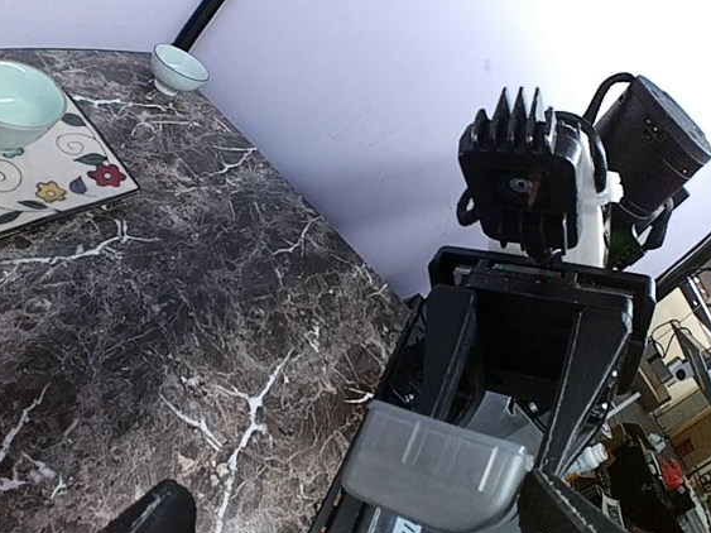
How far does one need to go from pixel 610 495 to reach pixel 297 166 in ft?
10.652

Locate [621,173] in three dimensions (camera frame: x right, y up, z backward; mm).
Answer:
(131, 46, -182)

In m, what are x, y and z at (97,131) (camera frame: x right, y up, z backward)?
(-0.311, 0.164, -0.444)

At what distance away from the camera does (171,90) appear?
2.140ft

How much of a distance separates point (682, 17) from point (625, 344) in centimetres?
76.5

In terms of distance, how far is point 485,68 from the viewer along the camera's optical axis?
26.47 inches

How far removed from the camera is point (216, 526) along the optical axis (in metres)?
0.285

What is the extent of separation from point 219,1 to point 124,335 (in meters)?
0.739

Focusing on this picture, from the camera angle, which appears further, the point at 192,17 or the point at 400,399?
the point at 192,17

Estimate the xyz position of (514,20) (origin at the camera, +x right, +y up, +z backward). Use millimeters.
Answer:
(274, 422, -629)

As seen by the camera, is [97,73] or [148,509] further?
[97,73]

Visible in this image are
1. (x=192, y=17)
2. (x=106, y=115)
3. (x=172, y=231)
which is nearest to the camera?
(x=172, y=231)

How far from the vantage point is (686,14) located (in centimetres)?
51.3

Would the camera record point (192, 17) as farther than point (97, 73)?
Yes

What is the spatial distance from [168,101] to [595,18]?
74.1 cm

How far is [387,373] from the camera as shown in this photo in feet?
1.940

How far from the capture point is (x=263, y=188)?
26.90 inches

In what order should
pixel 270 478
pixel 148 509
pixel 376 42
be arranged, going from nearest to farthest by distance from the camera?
pixel 148 509, pixel 270 478, pixel 376 42

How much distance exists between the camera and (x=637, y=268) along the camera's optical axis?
694mm

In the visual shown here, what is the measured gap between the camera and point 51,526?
0.197 metres

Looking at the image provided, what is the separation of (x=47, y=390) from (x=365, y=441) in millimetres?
289

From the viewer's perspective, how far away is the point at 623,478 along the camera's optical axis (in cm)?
258.1

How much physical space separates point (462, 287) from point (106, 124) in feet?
1.727
